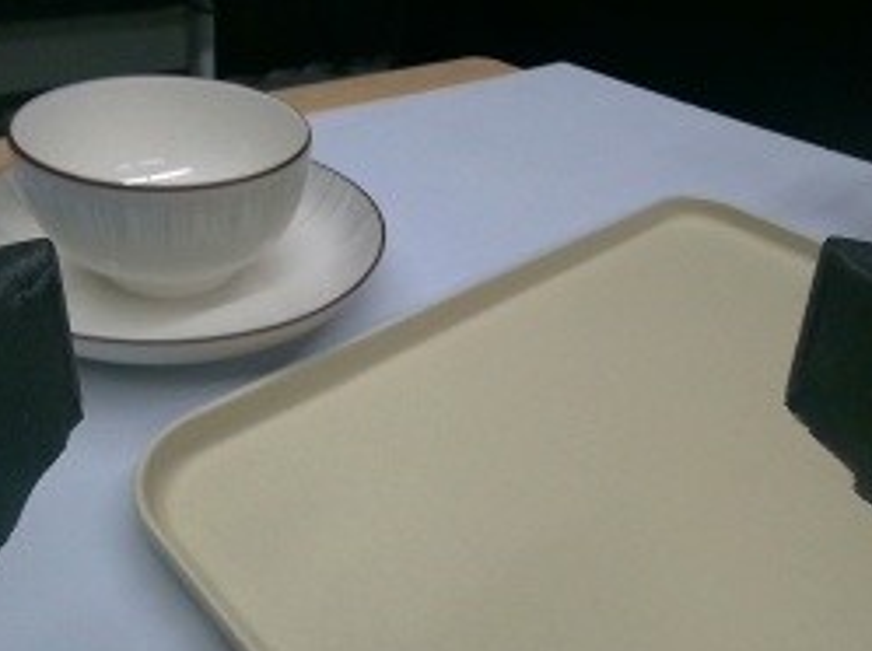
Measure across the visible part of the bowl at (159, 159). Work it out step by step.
Physical size ≈ 10.1 cm
Opposite edges: (19, 185), (302, 185)
Size in the image = 302 - 19 = 283 px
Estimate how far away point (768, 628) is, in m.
0.22
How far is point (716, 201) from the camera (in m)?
0.45
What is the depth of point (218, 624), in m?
0.19
